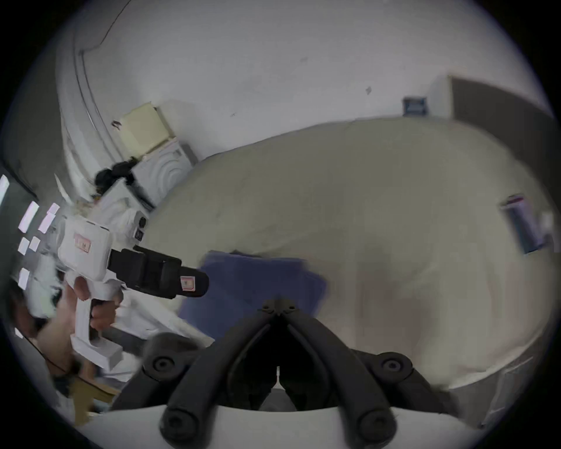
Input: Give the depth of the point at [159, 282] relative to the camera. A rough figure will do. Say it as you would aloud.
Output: Fourteen centimetres
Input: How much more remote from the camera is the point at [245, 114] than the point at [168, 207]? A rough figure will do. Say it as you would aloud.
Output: Twenty-six centimetres
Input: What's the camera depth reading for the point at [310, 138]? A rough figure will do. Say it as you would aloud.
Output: Seventy-six centimetres
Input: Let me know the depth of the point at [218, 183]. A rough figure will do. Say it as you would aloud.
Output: Sixty-nine centimetres
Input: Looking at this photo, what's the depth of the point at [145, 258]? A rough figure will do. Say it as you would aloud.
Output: Fourteen centimetres
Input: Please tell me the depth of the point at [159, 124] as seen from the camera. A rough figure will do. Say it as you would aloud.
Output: One hundred nine centimetres
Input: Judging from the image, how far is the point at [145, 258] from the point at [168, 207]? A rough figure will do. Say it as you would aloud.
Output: Eighty-one centimetres
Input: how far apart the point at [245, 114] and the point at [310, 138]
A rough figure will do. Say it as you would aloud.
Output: Sixty-three centimetres
